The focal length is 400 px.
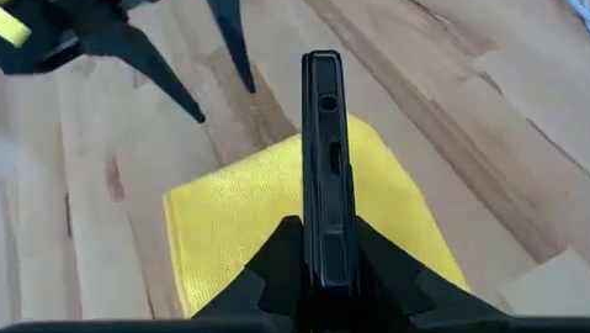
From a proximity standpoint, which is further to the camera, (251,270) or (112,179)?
(112,179)

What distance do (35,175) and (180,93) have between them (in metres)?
0.170

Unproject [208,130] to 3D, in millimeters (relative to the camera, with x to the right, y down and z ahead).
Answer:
(-67, -28, 309)

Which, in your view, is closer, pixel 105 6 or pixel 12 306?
pixel 105 6

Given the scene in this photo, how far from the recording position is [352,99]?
0.290 m

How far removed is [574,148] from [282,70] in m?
0.205

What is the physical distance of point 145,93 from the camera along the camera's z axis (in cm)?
35.2

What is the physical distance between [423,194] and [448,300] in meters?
0.183

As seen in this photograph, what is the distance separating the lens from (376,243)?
8.6 cm

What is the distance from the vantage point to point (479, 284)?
20.5cm

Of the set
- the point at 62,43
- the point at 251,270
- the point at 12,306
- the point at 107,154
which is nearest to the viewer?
the point at 251,270

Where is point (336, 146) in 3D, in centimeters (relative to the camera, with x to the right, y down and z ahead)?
(0.9, -0.5, 9.2)

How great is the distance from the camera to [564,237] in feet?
0.677

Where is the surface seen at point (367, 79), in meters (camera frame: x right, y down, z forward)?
(0.053, -0.064, 0.296)

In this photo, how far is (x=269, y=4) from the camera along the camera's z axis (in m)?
0.375

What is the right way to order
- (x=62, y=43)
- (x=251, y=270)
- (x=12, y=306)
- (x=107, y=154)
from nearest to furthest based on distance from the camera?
(x=251, y=270) → (x=62, y=43) → (x=12, y=306) → (x=107, y=154)

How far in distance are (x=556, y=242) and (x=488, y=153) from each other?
0.061 meters

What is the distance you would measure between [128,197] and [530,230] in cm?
26.1

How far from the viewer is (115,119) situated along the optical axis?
34.4cm

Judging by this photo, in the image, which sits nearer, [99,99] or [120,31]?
[120,31]

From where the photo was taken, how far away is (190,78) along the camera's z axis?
0.347 meters

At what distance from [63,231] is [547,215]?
317 mm

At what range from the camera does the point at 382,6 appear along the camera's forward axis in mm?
334
